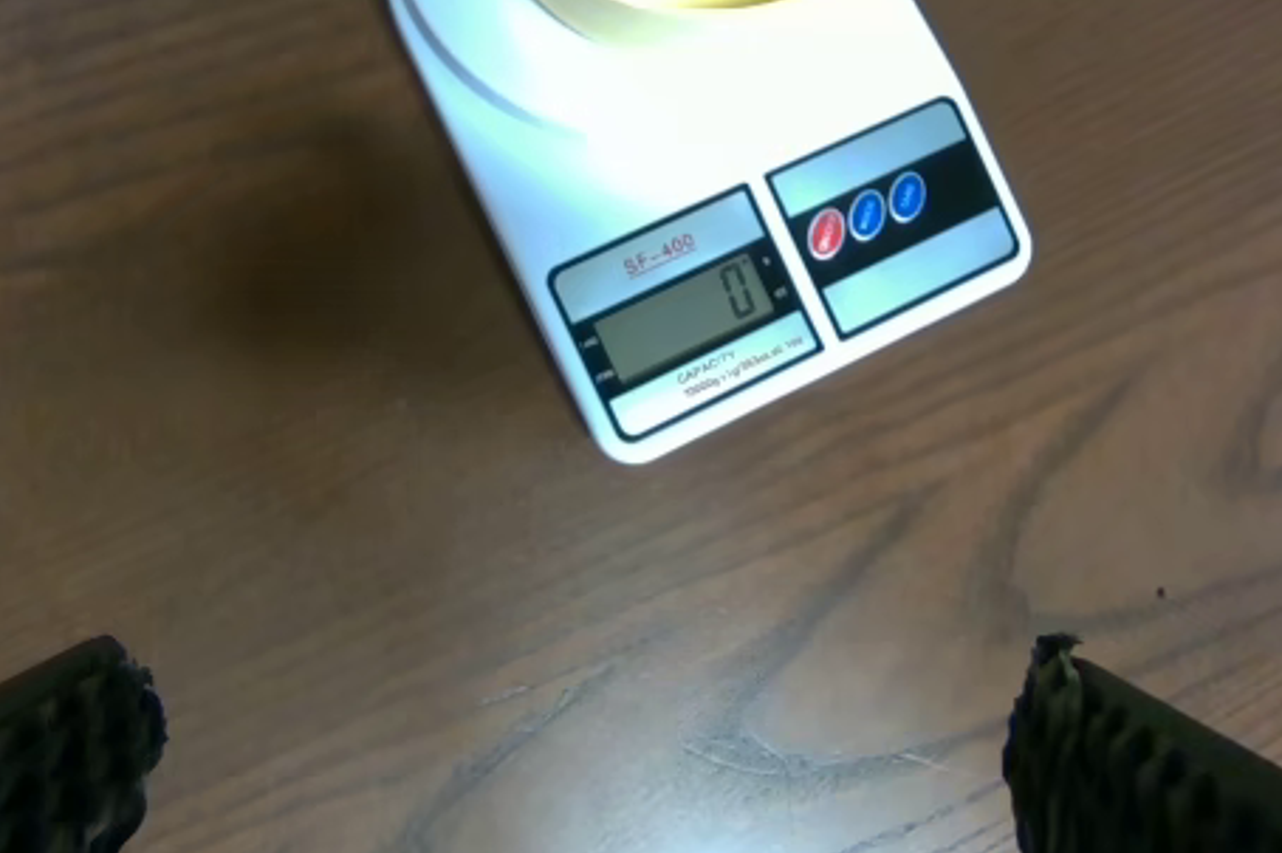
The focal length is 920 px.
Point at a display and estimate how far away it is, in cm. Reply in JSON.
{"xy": [715, 300], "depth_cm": 27.2}
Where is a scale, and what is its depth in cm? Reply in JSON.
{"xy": [741, 185], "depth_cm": 27.5}
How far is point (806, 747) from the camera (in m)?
0.271
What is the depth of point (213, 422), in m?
0.273
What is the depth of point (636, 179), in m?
0.271
